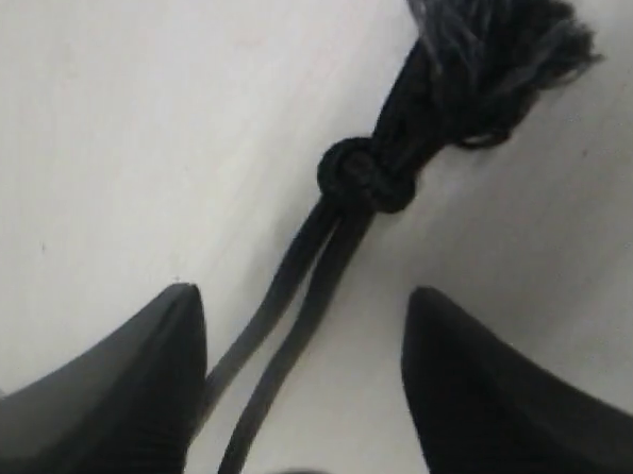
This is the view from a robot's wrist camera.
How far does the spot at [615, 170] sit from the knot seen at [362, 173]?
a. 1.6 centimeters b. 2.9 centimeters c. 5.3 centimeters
c

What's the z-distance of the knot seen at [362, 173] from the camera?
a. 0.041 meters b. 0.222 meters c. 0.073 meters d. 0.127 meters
d

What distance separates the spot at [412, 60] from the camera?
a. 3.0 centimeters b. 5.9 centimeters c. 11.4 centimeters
c

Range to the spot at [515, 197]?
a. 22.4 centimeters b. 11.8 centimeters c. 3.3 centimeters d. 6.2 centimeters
b

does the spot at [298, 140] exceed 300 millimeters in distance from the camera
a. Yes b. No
b

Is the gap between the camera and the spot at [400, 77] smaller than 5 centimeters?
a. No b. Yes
a

